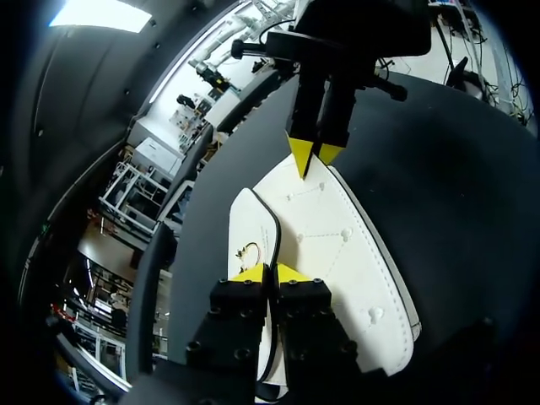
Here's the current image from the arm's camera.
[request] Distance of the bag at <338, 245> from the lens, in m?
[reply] 0.101 metres
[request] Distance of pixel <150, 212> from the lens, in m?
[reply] 3.025 metres
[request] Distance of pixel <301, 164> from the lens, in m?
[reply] 0.144 metres
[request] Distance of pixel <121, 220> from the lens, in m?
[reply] 2.133 metres
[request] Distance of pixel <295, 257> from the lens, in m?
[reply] 0.125 metres
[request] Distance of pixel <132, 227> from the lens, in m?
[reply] 2.285 metres
